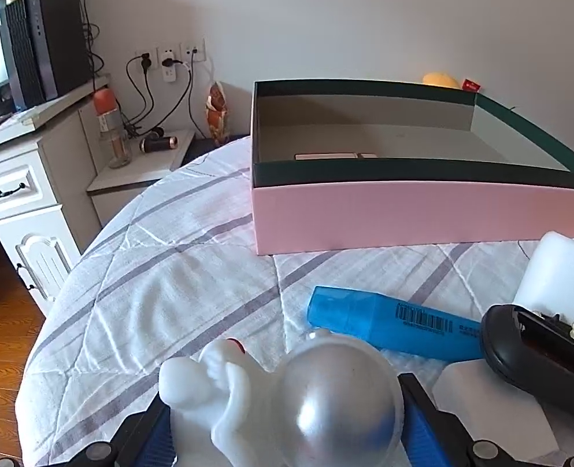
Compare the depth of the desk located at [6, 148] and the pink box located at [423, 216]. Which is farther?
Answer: The desk
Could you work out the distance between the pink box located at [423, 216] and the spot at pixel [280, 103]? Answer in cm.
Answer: 24.4cm
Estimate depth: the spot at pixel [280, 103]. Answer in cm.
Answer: 39.3cm
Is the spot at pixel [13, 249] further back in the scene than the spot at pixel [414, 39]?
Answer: No
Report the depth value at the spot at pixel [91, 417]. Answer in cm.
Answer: 12.5cm
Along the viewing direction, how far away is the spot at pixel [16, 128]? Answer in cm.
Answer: 69.5cm
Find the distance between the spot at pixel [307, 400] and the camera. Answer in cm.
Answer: 8.4cm
